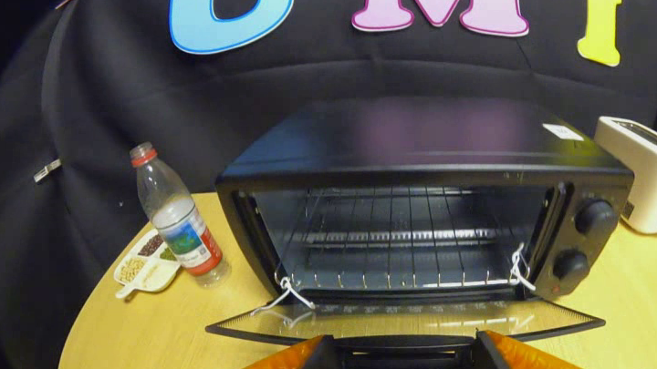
**Along the viewing direction, how far away is the point at [651, 174]?
(A) 0.249 meters
(B) 0.431 meters**
(A)

**In terms of distance to the camera, which is greater: the point at [247, 18] or the point at [257, 207]?
(A) the point at [257, 207]
(B) the point at [247, 18]**
(B)

**What's the range from the camera to the point at [326, 93]?
(A) 0.194 meters
(B) 0.403 meters
(C) 0.279 meters
(D) 0.581 meters**
(D)

